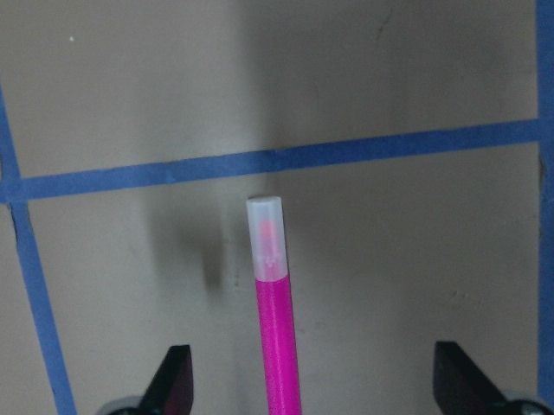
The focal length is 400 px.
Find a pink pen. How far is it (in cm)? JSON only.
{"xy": [264, 209], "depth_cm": 17.7}
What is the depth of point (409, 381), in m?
0.20
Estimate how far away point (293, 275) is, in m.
0.19
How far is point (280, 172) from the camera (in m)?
0.18
